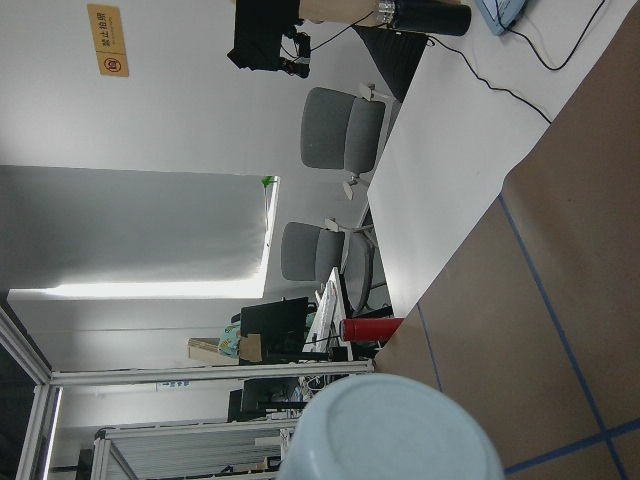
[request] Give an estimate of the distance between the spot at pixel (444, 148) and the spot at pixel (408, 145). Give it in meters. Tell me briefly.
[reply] About 0.24 m apart.
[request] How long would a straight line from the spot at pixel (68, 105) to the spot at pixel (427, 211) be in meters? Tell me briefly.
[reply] That's roughly 2.44 m.
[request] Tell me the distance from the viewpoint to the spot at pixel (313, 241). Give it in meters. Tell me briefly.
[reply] Maybe 3.22 m.
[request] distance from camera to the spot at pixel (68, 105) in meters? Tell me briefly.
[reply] It's 2.77 m away.
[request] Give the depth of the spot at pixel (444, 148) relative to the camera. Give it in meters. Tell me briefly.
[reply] Around 1.21 m.
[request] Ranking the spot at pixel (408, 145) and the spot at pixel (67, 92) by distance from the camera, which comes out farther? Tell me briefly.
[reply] Farther: the spot at pixel (67, 92)
